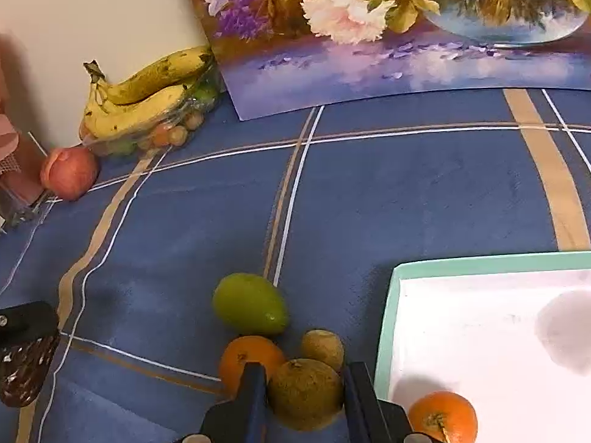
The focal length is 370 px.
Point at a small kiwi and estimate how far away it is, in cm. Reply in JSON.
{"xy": [322, 348], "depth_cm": 20.2}
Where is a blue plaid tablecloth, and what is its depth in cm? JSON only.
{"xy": [425, 175], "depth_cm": 26.3}
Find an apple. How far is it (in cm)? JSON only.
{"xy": [69, 172], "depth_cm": 42.9}
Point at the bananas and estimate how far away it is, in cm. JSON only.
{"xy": [147, 93], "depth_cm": 40.5}
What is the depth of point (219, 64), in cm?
35.7
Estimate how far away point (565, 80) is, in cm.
26.5
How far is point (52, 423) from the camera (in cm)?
25.4
